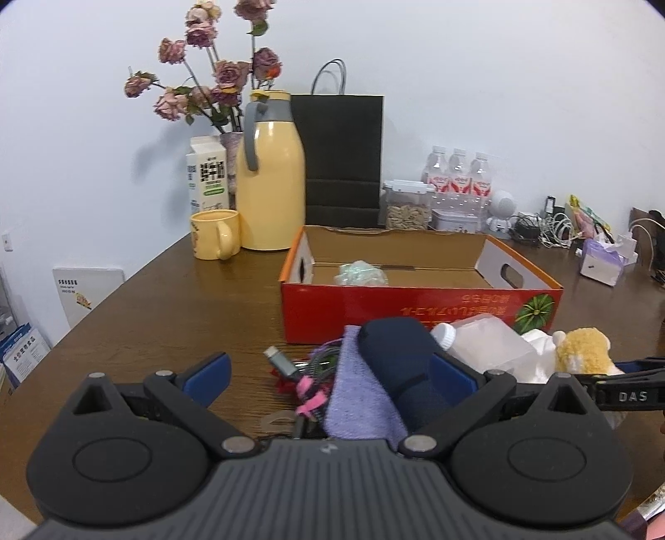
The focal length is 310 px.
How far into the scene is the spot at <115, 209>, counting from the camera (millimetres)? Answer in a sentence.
The z-distance from the camera to the spot at <115, 209> is 792 mm.

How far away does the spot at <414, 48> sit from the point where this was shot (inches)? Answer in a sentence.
The z-distance from the camera to the spot at <414, 48> is 24.5 in.

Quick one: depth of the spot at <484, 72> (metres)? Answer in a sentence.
Along the camera's viewing axis, the spot at <484, 72> is 0.635 m out.

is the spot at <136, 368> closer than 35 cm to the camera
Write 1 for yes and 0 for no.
1

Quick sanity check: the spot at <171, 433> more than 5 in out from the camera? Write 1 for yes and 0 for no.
0

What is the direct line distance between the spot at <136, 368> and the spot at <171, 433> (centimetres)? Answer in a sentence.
The vector from the spot at <136, 368> to the spot at <171, 433> has a length of 26.6 cm.

